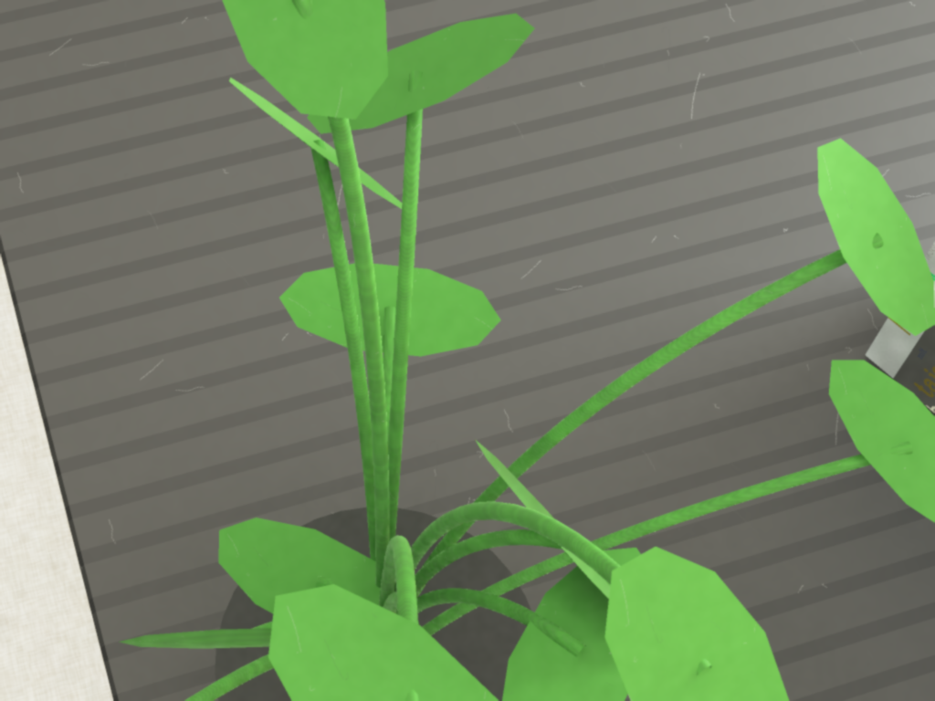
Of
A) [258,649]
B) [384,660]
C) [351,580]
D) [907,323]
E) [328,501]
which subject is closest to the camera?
[384,660]

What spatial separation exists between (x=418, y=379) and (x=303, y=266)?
0.07 meters

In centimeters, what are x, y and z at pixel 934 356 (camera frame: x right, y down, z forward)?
(18.6, 0.2, 73.0)

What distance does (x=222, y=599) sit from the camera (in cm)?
70.4

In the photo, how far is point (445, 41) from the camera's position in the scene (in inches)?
18.68

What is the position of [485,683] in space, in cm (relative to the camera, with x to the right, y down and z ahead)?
(0.6, 10.9, 59.8)

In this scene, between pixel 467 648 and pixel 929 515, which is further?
pixel 467 648

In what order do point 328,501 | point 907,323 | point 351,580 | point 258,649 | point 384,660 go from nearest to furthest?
point 384,660, point 907,323, point 351,580, point 258,649, point 328,501

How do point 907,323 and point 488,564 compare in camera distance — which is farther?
point 488,564

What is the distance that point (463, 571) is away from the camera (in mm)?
614

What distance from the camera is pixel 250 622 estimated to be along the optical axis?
602 mm

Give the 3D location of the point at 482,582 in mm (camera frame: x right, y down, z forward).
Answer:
(5, 78, 613)

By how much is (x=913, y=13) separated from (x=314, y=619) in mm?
590

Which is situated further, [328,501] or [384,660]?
[328,501]

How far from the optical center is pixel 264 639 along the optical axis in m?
0.51

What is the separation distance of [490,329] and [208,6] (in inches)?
12.03

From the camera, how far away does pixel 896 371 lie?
75.8cm

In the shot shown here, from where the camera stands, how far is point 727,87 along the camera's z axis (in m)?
0.82

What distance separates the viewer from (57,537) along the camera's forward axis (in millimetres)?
1446

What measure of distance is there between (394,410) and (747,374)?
308mm

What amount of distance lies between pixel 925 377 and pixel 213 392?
0.949 feet

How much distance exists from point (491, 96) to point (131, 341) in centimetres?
19.4

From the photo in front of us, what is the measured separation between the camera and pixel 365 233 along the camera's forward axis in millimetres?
393
